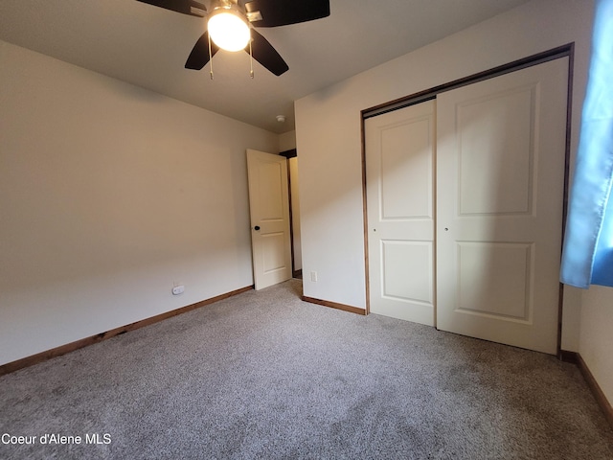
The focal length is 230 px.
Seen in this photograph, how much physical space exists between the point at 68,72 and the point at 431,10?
288 centimetres

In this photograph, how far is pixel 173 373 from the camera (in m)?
1.61

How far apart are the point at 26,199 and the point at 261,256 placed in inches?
91.5

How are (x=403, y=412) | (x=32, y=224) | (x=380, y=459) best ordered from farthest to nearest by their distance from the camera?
(x=32, y=224), (x=403, y=412), (x=380, y=459)

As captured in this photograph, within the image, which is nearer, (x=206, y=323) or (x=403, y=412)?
(x=403, y=412)

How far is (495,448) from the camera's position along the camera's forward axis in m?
1.01

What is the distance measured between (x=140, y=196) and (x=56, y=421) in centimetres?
180

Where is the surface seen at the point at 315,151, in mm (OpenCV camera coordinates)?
(103, -884, 2613)

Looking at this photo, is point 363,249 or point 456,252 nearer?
point 456,252

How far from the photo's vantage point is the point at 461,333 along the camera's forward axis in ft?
6.30

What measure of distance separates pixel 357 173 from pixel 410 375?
1.73 metres

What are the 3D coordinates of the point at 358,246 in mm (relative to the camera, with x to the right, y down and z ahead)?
(540, 173, 2387)

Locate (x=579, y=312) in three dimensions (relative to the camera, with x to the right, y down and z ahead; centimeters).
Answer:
(176, 53, 148)

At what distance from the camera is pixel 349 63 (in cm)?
210

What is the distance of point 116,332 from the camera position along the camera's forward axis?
7.18ft

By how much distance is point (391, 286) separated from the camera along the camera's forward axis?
2279mm

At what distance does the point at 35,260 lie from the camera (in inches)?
71.1

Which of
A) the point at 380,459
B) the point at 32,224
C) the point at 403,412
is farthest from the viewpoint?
the point at 32,224

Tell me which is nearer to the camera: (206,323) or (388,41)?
(388,41)

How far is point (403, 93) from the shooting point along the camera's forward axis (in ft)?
6.68

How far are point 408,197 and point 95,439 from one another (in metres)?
2.57

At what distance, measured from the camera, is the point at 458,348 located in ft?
5.72

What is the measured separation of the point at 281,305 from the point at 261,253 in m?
0.94
